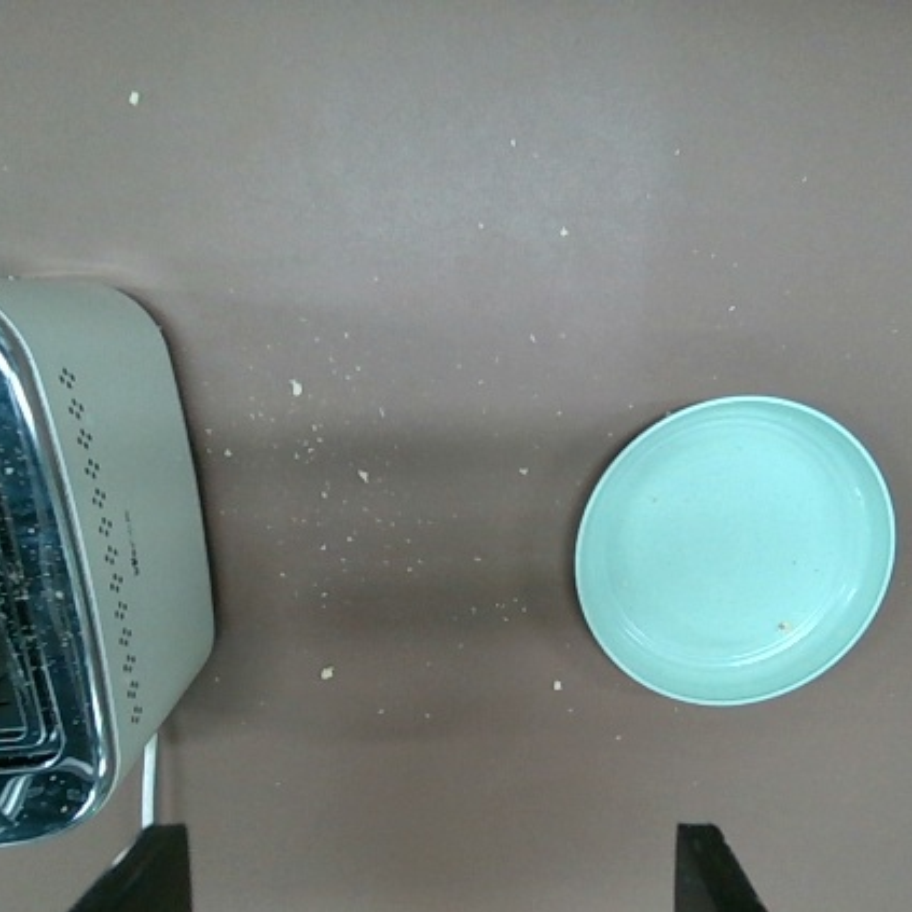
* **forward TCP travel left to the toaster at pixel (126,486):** 236 millimeters.
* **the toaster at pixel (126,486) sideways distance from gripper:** Left by 162 millimeters.
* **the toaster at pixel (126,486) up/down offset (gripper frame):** Up by 61 millimeters.
